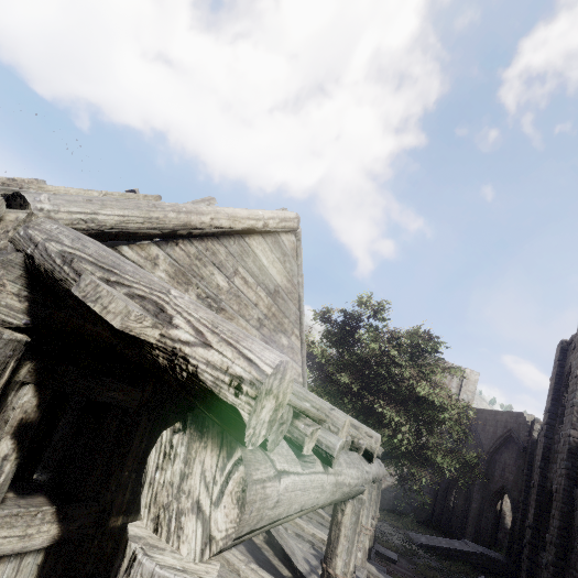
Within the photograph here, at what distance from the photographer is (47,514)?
9.33 feet

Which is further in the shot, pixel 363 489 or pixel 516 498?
pixel 516 498

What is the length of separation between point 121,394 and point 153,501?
2.29 meters

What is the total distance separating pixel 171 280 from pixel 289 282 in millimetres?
3441

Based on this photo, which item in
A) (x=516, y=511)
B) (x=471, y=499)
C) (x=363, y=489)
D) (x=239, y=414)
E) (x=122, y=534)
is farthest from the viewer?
(x=471, y=499)

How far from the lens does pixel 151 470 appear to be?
1.60m

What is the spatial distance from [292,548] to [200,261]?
19.2 feet

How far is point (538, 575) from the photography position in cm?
1623

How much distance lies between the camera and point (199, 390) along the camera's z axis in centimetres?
158

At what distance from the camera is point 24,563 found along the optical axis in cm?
276

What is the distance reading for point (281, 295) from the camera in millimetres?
7385

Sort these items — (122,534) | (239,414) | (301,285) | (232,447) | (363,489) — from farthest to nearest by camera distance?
(301,285) → (363,489) → (122,534) → (232,447) → (239,414)

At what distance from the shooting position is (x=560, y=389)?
784 inches

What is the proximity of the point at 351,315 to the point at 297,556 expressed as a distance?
13.6 metres

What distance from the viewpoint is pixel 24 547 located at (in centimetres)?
266

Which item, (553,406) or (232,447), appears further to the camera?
(553,406)

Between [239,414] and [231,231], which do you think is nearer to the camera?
[239,414]

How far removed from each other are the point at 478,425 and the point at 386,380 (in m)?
17.1

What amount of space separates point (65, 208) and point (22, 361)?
1.33 m

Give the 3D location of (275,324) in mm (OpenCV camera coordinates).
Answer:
(-310, 760, 7416)

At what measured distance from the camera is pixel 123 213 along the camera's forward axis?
353 cm

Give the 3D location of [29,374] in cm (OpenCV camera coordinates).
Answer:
(-207, 68, 265)

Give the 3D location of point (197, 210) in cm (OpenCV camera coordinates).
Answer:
(-121, -101, 457)
